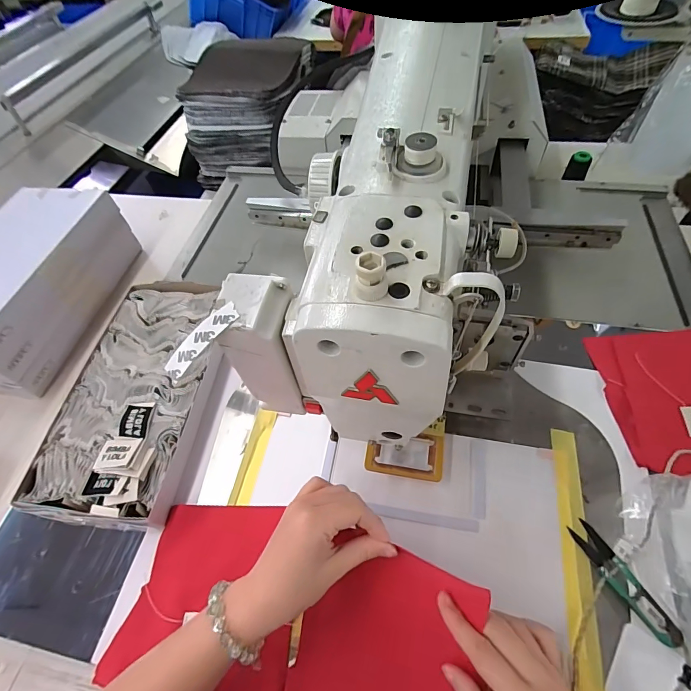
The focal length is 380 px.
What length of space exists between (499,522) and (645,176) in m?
0.800

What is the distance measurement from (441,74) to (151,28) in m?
1.724

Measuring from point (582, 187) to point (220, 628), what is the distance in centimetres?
80.2

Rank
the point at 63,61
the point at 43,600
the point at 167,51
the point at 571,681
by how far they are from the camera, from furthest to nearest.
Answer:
the point at 167,51 > the point at 63,61 > the point at 43,600 > the point at 571,681

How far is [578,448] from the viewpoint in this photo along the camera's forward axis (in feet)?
1.380

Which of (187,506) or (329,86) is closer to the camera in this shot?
(187,506)

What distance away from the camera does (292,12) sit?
1723 mm

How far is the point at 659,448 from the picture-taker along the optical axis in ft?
1.327

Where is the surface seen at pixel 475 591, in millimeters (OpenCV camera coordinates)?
(98, 185, 290)

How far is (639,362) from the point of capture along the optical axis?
18.30 inches

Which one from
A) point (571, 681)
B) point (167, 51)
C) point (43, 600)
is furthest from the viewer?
point (167, 51)

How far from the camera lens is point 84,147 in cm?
116.9

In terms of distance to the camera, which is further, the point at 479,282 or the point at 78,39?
the point at 78,39

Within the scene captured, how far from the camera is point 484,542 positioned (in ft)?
1.240

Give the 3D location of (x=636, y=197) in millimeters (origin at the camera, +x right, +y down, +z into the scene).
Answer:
(491, -249, 650)

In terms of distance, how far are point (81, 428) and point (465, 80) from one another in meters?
0.563

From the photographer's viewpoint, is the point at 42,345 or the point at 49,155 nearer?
the point at 42,345

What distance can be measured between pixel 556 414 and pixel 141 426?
1.557 ft

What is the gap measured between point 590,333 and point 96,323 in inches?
28.66

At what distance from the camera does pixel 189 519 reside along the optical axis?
0.406m

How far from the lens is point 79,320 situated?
1.915 ft

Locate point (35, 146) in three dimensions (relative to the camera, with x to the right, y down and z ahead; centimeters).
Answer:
(-91.6, -58.8, 113.6)

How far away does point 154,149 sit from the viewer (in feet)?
4.018
